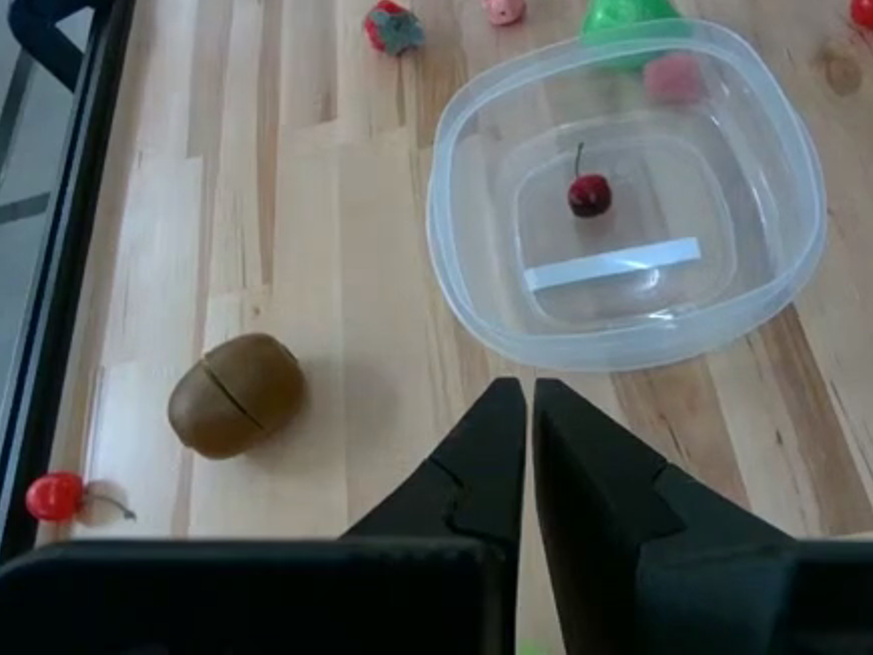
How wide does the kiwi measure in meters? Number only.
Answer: 0.063
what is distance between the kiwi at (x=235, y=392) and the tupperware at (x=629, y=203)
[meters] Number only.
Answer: 0.219
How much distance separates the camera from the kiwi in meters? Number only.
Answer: 0.298
